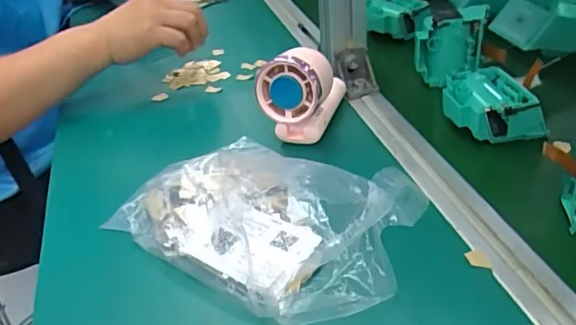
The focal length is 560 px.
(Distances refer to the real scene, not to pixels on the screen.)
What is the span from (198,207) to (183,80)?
0.278 m

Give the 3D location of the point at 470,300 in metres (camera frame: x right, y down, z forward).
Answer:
(0.115, 0.087, 0.355)

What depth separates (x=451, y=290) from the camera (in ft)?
1.196

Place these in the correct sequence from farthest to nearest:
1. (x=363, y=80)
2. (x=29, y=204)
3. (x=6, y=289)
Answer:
(x=6, y=289), (x=29, y=204), (x=363, y=80)

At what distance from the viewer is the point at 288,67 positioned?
1.554 ft

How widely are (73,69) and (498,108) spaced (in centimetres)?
41.9

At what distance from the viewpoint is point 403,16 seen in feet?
2.252

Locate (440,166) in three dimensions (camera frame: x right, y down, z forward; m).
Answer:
(0.128, 0.003, 0.472)

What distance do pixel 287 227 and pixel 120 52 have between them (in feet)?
1.017

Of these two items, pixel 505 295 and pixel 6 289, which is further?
pixel 6 289

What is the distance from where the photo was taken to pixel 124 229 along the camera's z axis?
0.432m

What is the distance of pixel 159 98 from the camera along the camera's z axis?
633mm

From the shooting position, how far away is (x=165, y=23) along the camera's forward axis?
600 millimetres

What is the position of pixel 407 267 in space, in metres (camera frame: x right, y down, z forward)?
(0.080, 0.071, 0.377)

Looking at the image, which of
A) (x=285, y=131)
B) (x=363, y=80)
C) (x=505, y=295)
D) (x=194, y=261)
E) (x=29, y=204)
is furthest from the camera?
(x=29, y=204)

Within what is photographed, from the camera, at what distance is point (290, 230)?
40.3 cm

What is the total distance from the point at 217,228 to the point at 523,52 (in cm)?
41.3

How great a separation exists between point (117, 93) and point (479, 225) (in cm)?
44.3

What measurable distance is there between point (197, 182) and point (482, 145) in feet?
0.856

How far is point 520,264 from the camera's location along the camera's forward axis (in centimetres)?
37.7

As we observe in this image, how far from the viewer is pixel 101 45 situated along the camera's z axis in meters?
0.584

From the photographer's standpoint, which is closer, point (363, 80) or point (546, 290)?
point (546, 290)

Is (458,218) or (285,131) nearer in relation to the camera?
(458,218)
